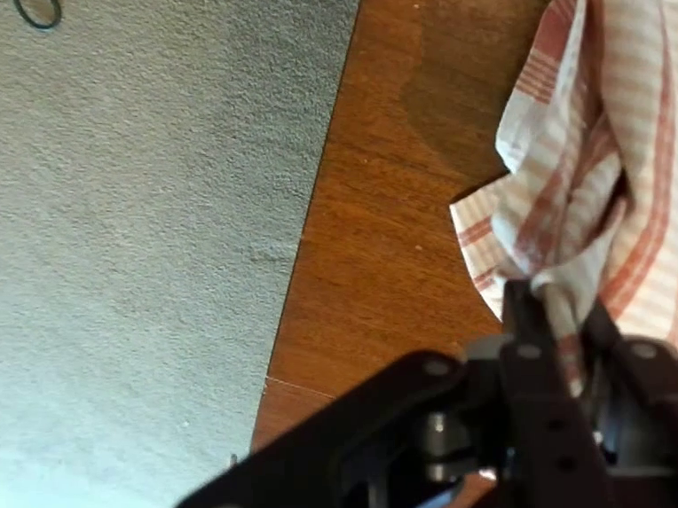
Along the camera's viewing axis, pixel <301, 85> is 44.8 inches out.
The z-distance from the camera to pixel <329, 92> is 44.8 inches.
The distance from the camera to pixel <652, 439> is 3.9 inches.
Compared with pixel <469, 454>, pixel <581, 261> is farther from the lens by 1.1 inches.
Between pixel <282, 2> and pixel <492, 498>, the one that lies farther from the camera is pixel <282, 2>.
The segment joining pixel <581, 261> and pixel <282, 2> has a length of 39.9 inches.
